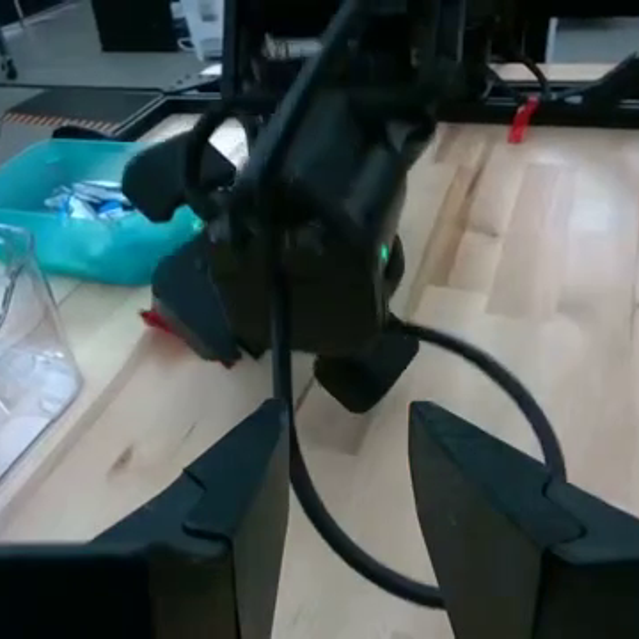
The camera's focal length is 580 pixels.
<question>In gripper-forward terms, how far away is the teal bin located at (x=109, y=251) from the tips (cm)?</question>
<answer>approximately 33.6 cm</answer>
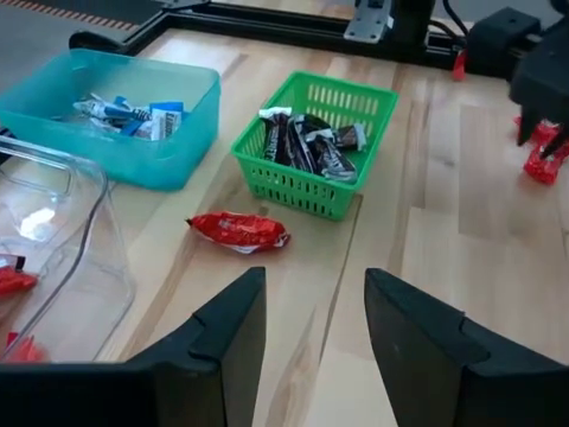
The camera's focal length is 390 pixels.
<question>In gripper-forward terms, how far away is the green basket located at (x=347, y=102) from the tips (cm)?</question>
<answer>approximately 32.2 cm</answer>
